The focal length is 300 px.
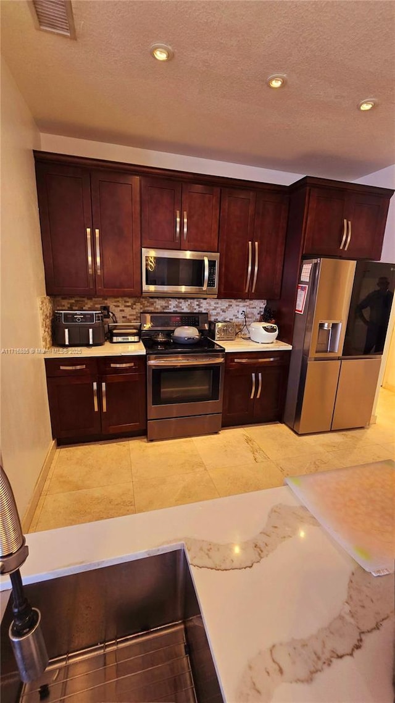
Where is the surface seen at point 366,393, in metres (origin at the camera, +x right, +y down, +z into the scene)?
(1.74, 0.43, 3.07)

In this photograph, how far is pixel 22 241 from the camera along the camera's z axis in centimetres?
195

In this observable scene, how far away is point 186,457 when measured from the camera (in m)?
2.55

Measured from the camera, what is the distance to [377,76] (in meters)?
1.66

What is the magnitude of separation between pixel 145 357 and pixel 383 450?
235 centimetres

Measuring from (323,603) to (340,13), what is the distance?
7.11 feet

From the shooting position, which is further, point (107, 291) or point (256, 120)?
point (107, 291)

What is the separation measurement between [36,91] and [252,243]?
1.96m

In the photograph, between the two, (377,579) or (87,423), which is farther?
(87,423)

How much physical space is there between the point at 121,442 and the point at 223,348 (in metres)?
1.27

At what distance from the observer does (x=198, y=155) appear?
285cm

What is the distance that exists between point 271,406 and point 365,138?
2.45 metres

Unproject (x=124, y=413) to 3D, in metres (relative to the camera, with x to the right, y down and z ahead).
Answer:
(-0.65, 0.55, 2.67)

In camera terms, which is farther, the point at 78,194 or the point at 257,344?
the point at 257,344

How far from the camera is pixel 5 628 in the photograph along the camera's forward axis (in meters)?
0.69

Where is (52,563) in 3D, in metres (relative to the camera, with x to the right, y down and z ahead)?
(-0.37, 0.55, 0.77)

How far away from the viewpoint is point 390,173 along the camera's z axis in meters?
2.94

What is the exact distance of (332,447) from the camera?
279cm

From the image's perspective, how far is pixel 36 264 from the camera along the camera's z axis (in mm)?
2254

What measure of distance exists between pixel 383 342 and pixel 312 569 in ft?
9.01

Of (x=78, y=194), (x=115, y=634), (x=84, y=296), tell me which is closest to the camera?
(x=115, y=634)

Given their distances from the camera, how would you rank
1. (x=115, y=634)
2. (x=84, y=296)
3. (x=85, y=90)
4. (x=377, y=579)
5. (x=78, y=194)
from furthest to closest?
(x=84, y=296) → (x=78, y=194) → (x=85, y=90) → (x=115, y=634) → (x=377, y=579)

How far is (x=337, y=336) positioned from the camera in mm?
2775
